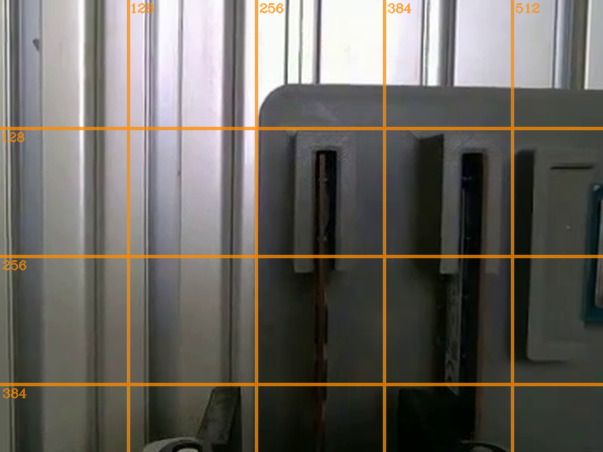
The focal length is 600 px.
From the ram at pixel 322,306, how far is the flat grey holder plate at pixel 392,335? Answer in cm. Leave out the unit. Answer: 2.3
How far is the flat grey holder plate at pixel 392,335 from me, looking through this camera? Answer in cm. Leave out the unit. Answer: 17.3
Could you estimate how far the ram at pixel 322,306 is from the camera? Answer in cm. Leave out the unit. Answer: 16.6
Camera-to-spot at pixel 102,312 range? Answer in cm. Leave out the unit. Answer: 17.3
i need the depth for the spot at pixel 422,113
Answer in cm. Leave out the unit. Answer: 16.9
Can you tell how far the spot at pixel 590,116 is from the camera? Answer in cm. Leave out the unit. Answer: 17.2
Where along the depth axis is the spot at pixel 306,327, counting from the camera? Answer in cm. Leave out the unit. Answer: 17.2
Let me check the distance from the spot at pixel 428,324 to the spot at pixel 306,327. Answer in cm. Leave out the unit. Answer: 3.5
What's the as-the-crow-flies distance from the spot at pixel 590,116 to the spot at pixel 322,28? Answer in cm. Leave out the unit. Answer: 8.0
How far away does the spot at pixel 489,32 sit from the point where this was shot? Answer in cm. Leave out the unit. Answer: 17.5
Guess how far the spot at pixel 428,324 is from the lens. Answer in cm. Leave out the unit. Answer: 17.3
